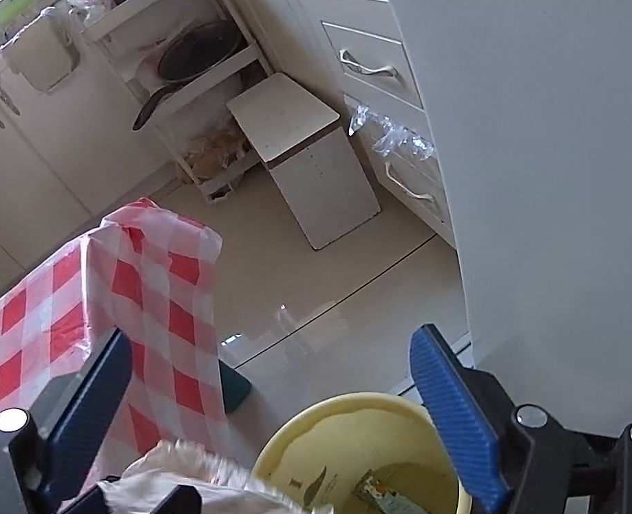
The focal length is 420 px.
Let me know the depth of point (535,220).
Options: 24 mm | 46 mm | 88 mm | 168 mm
168 mm
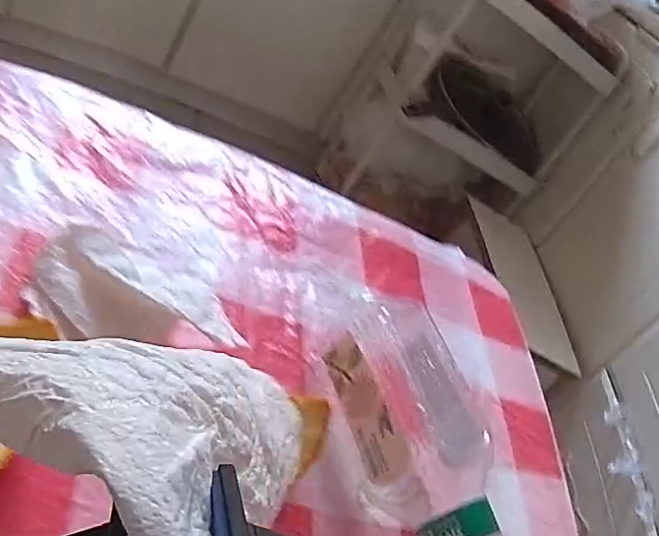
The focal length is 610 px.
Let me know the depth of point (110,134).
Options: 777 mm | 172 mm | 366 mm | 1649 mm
366 mm
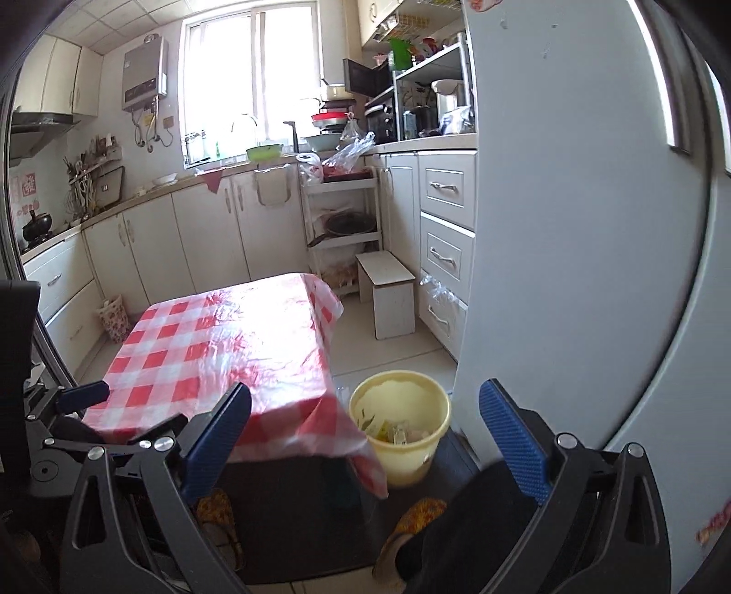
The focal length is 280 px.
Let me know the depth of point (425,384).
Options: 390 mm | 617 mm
617 mm
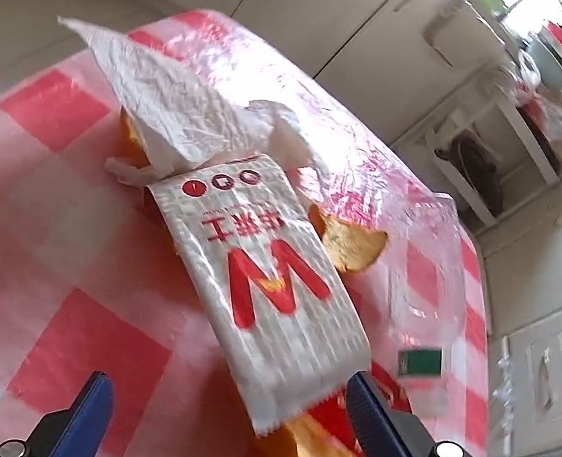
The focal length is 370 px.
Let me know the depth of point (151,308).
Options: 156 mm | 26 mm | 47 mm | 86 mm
156 mm
